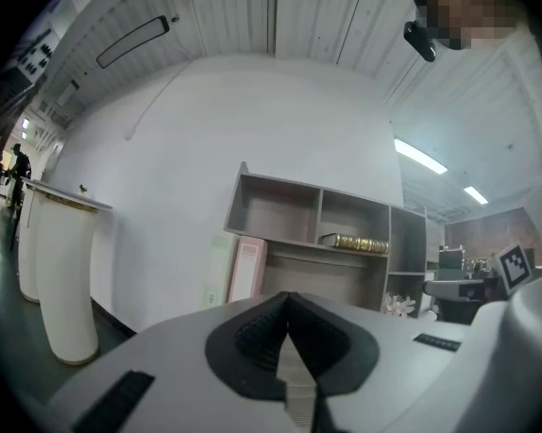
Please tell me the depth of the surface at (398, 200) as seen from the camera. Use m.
0.626 m

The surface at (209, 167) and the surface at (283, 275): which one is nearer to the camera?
the surface at (283, 275)

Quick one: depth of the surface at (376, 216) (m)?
0.552 m

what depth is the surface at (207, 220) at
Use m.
0.633 m

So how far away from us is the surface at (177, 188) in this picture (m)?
0.674 m

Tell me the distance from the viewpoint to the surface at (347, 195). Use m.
0.494 m

